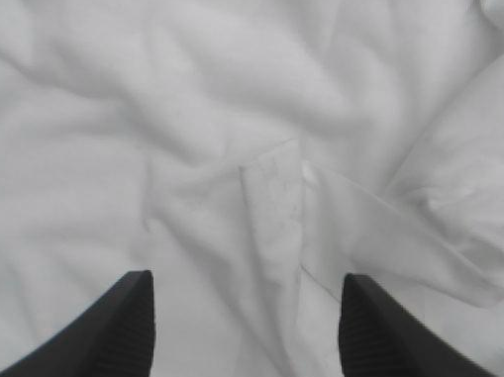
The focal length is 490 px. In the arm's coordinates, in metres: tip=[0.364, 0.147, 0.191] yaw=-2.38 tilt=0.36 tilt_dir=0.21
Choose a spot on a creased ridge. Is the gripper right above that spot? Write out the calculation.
Creased ridge: at (272, 192)
Where the gripper would land: (312, 217)
Gap right in the picture ≈ -0.017 m
Gap up in the picture ≈ 0.009 m
Picture right, in the arm's axes = (cos(yaw), sin(yaw)) = (cos(-2.38), sin(-2.38)) = (-0.724, -0.690)
Picture up, in the arm's axes = (-sin(yaw), cos(yaw)) = (0.690, -0.724)
Move = gap right × picture right + gap up × picture up = -0.017 × (-0.724, -0.690) + 0.009 × (0.690, -0.724) = (0.019, 0.005) m
Target = tip + move = (0.364, 0.147) + (0.019, 0.005) = (0.383, 0.152) m
Distance to move = √(0.019² + 0.005²) = 0.01965 m
Lined up (within 0.02 m)? 0.01965 < 0.02, so yes
